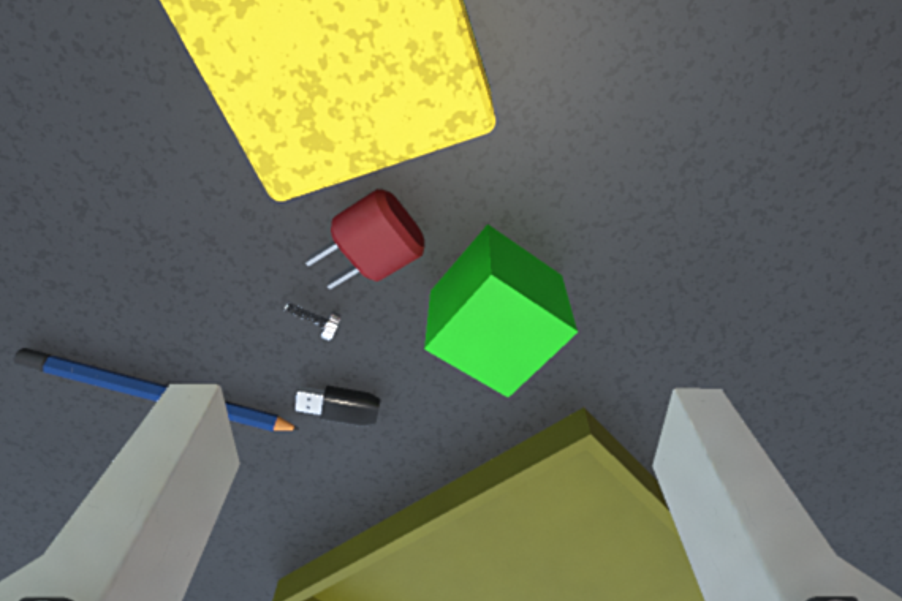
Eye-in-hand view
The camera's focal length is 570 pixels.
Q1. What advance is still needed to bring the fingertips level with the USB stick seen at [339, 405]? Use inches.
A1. 4.5

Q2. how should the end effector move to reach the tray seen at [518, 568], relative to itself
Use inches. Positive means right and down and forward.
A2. [1.5, 9.3, 4.9]

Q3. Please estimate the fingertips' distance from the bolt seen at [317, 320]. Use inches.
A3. 5.4

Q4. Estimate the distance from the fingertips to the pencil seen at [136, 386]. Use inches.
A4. 8.2

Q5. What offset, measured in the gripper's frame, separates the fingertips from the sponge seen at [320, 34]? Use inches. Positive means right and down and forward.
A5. [-1.3, -2.6, 3.1]

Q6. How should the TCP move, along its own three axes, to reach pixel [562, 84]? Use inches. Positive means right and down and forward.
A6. [1.5, -1.8, 4.7]

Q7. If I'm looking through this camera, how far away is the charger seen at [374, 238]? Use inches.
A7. 8.2

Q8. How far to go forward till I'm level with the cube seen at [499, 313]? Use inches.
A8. 3.2

